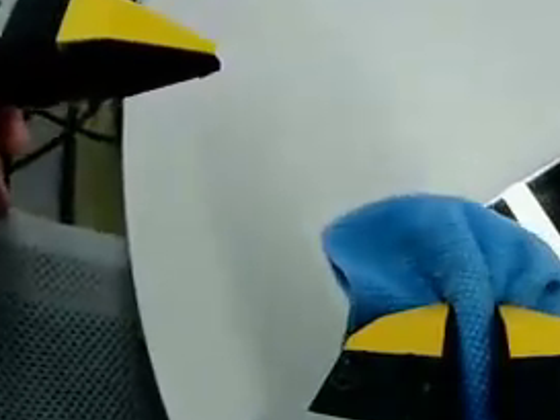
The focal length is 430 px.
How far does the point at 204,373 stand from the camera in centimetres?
17.8

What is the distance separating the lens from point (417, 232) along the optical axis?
0.403 feet

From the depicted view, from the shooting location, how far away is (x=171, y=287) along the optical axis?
20.1 cm

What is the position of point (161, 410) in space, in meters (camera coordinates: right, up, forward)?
(-0.068, -0.101, 0.198)

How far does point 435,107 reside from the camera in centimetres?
16.3

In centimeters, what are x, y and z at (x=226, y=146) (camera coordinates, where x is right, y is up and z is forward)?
(-2.7, 3.0, 21.2)

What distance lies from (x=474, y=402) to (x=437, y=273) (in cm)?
3.9

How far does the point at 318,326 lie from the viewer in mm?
159

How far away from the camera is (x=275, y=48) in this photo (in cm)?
22.1

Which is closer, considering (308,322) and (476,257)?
(476,257)

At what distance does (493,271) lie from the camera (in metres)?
0.107

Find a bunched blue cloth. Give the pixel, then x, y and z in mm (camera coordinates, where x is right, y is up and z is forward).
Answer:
[440, 253], at (44, -13, 115)

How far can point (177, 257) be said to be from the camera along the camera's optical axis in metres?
0.205

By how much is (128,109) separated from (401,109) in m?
0.184

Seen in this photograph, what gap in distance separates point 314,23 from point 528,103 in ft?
0.398

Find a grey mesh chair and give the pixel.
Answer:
(19,371)

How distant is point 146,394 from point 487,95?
8.37 inches
